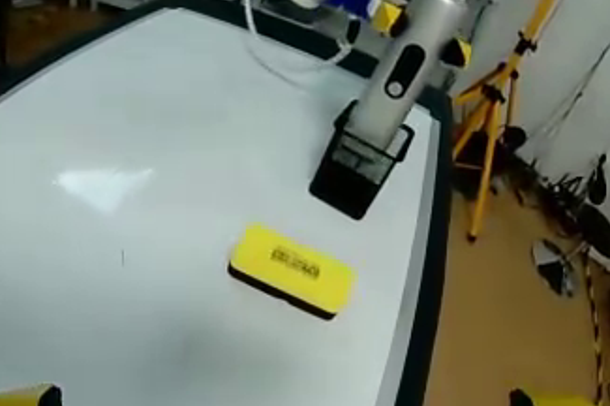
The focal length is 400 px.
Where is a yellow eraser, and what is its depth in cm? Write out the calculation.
Position in the image: (269, 262)
Opposite edges: (237, 246), (348, 298)
Size in the image = √((348 - 237)² + (298 - 246)²) = 123 px
Physical size ≈ 10.7 cm
Depth = focal length · physical size / size in the image = 400 · 10.7 / 123 = 34.8 cm
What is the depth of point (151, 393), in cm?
26.8
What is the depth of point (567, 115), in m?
2.002
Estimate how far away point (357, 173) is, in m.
0.415
